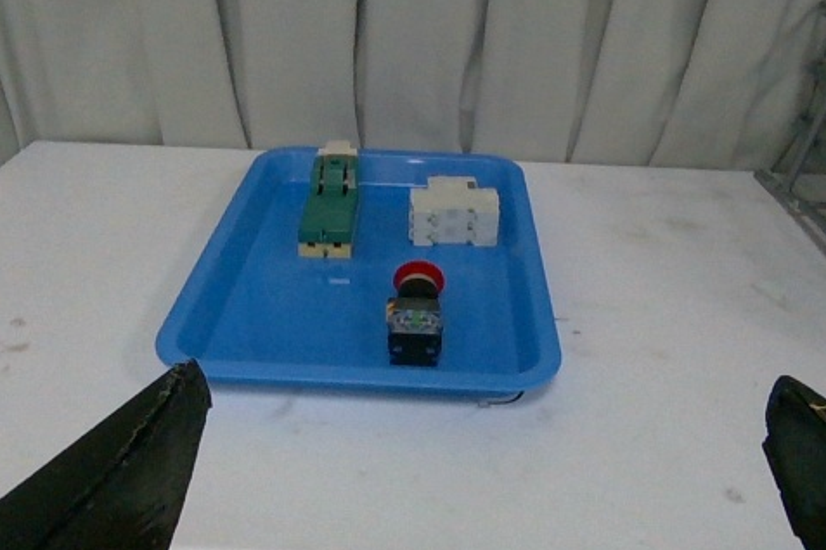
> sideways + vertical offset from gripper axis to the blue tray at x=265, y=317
Left 11.9 cm / down 24.9 cm.
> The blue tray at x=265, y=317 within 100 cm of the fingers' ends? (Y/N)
Y.
